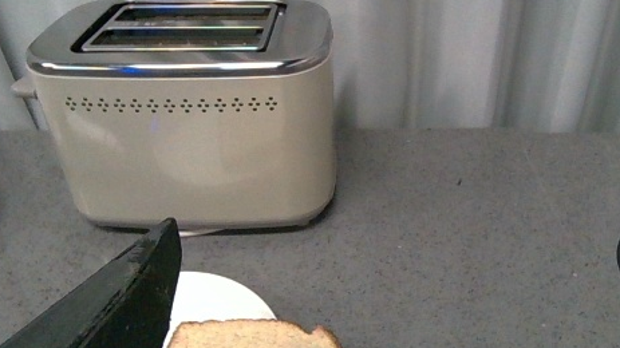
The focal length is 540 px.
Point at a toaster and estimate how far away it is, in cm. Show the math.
Position in the image: (188, 106)
Endpoints: (46, 118), (332, 110)
Size in pixels = √((332 - 46)² + (118 - 110)²) = 286 px
True size ≈ 23.9 cm
Depth = focal length · true size / size in pixels = 540 · 23.9 / 286 = 45.1 cm
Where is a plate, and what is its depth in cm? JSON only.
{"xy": [205, 297], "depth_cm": 43.2}
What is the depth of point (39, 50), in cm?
43.2
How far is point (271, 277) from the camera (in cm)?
46.5
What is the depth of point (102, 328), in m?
0.072
